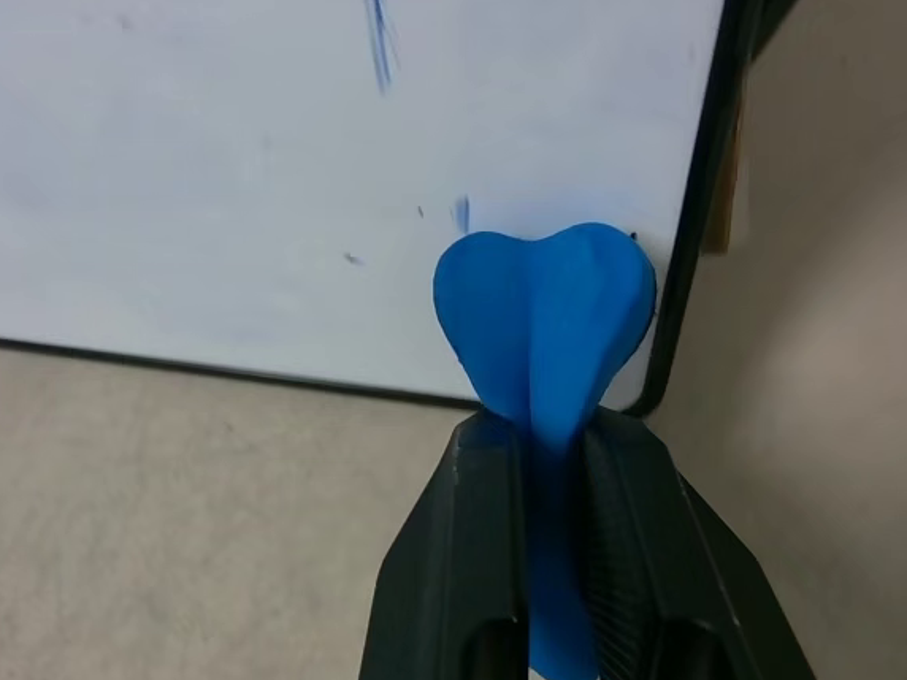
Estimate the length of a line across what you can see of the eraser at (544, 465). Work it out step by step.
Physical size ≈ 6.4 cm
Edges: (544, 238), (544, 677)
Size in pixels = 677 - 238 = 439 px
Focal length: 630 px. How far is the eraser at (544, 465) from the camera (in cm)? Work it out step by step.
Depth = focal length * physical size / size in pixels = 630 * 6.4 / 439 = 9.2 cm
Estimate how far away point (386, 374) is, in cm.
14.7
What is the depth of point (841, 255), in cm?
14.8
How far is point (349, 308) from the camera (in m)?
0.13
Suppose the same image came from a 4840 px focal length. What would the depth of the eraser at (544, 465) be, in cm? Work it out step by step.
Depth = focal length * physical size / size in pixels = 4840 * 6.4 / 439 = 70.6 cm
